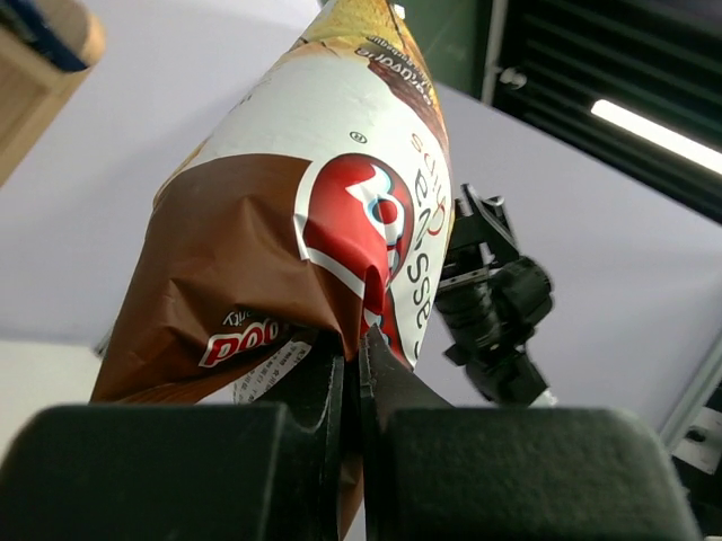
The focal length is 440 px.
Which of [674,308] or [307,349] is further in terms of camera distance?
[674,308]

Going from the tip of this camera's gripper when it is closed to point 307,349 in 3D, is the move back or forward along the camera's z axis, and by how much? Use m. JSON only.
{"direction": "back", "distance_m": 0.036}

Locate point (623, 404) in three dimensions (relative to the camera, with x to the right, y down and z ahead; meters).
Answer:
(0.477, 0.237, 0.796)

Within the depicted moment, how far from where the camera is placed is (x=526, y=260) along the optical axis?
0.473 m

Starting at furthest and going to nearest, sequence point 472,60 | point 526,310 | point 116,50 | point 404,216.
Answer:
point 472,60 > point 116,50 > point 526,310 > point 404,216

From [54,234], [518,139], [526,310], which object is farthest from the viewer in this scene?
[518,139]

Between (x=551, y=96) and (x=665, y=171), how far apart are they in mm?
843

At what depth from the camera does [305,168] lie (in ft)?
0.409

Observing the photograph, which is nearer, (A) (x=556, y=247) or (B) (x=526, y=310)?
(B) (x=526, y=310)

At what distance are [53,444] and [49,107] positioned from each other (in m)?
0.381

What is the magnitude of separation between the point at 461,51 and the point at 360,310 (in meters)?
2.580

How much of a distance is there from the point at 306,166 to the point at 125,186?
33.05 inches

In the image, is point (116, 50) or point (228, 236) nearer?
point (228, 236)

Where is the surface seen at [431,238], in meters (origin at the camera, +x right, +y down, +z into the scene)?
(0.025, -0.013, 0.160)

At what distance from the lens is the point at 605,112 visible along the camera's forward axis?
251.2 cm

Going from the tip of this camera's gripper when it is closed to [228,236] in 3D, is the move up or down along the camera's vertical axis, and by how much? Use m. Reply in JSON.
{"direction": "up", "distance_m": 0.029}

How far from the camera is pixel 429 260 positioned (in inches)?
6.32

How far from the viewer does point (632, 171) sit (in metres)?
2.793

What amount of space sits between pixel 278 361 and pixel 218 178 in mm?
53

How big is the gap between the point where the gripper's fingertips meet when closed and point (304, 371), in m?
0.052

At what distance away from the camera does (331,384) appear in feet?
0.292

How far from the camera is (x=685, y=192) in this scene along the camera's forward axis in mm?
2712

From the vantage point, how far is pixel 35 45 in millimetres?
295

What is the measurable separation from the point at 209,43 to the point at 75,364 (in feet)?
2.223

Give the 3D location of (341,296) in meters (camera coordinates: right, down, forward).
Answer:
(-0.006, 0.006, 0.114)

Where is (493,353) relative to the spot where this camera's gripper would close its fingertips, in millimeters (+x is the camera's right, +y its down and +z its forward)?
(142, 65, 322)

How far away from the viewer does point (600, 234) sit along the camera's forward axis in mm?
863
